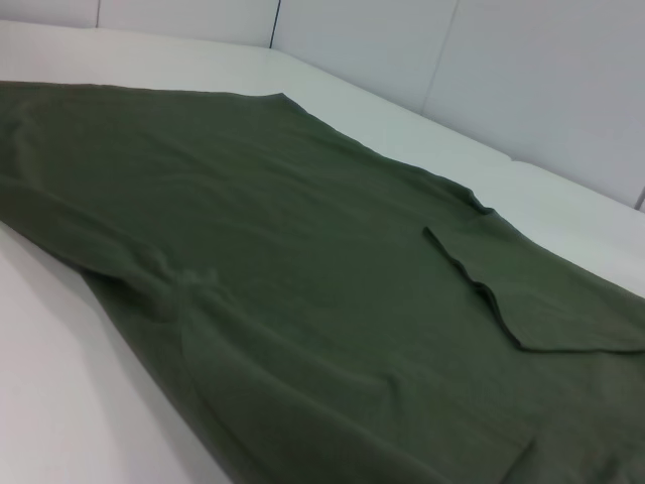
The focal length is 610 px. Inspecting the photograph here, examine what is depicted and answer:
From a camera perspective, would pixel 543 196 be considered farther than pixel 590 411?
Yes

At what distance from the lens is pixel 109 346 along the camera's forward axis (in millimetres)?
315

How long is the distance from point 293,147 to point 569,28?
48.3cm

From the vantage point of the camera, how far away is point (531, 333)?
0.439m

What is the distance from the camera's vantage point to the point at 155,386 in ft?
0.973

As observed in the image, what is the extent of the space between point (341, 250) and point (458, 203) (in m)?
0.221

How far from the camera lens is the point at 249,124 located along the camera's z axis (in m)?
0.736

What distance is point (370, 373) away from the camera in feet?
1.134

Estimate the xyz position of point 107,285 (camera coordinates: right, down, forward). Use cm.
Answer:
(-12.1, 2.3, 35.7)

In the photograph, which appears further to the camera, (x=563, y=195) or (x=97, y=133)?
(x=563, y=195)

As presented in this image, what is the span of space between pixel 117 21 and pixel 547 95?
694 millimetres

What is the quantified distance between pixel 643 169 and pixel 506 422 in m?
0.657

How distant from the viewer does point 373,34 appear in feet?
3.680

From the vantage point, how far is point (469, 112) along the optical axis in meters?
1.021

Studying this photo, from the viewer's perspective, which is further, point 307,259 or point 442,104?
point 442,104

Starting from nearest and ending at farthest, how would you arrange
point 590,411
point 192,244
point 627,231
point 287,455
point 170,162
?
point 287,455
point 590,411
point 192,244
point 170,162
point 627,231

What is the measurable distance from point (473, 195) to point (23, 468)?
520 millimetres

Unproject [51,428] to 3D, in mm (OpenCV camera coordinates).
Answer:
(-110, 76, 260)

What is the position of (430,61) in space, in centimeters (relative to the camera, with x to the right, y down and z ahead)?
(19.6, -31.6, 105.4)

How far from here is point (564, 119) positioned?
92.0 centimetres

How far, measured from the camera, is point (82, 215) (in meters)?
0.421

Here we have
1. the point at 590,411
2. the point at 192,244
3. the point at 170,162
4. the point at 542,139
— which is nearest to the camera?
the point at 590,411

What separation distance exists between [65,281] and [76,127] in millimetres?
271
